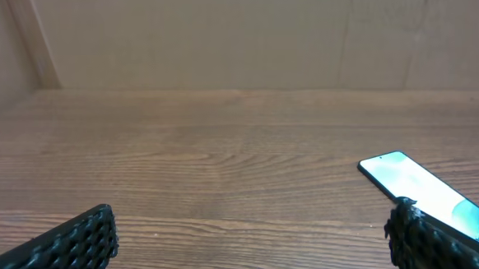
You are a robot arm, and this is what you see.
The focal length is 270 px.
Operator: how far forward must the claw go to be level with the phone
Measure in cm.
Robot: ~20.8 cm
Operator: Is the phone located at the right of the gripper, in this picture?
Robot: Yes
